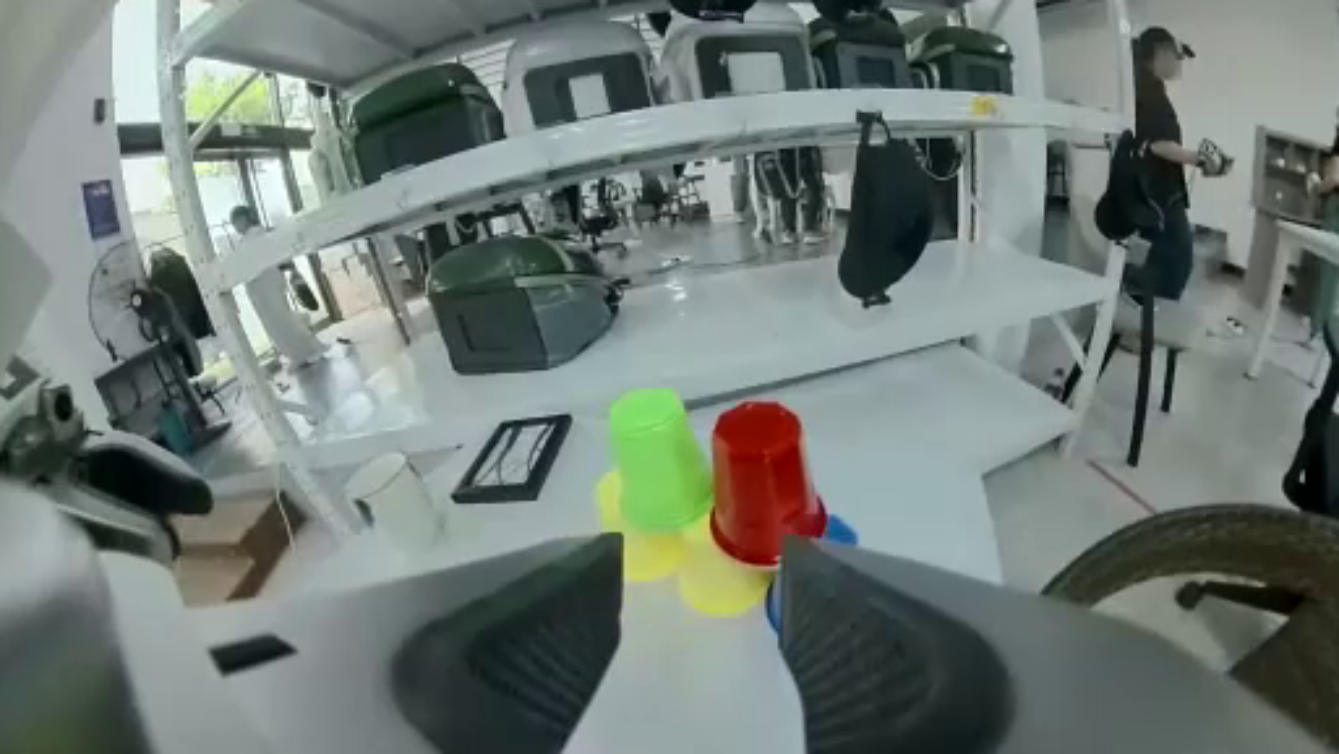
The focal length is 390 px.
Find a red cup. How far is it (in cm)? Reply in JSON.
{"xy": [760, 473], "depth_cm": 19.2}
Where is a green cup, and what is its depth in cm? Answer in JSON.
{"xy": [661, 465], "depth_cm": 23.6}
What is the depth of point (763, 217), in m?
3.73
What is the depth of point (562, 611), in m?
0.08
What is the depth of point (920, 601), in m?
0.07
